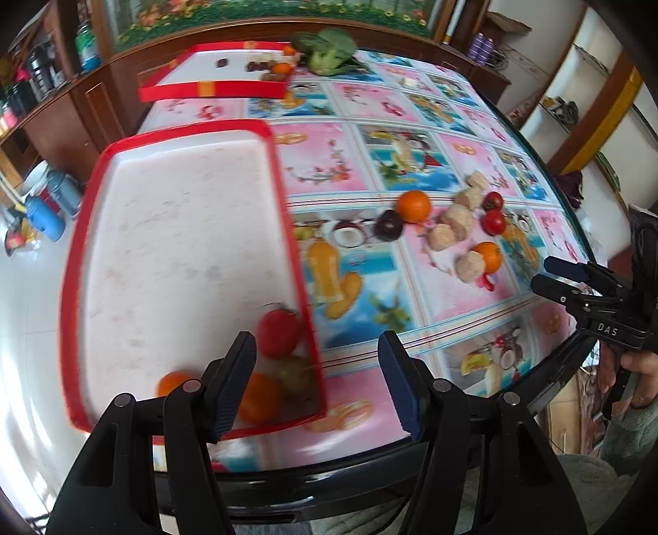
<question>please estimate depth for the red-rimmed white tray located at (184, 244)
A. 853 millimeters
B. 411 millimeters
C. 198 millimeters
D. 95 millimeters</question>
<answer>C</answer>
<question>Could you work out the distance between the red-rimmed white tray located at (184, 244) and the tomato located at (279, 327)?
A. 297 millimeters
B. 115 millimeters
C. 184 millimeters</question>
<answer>B</answer>
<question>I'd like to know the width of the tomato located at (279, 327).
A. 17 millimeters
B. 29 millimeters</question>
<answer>B</answer>
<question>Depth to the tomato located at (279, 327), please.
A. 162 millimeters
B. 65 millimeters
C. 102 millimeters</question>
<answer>A</answer>
